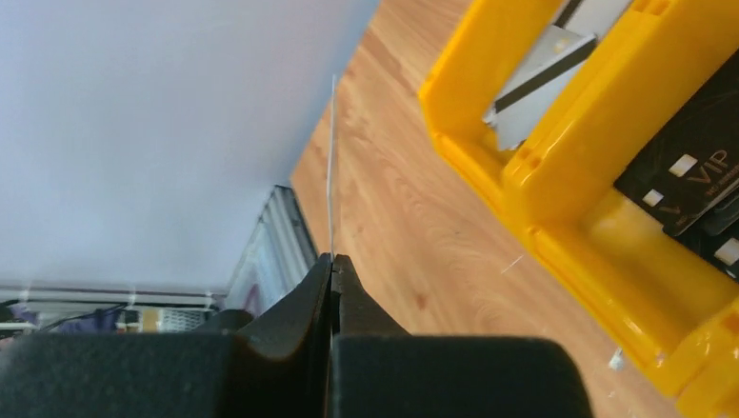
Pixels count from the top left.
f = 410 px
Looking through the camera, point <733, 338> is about 0.156 meters away.
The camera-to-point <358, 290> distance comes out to 0.105 meters.
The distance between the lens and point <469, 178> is 0.327 meters.
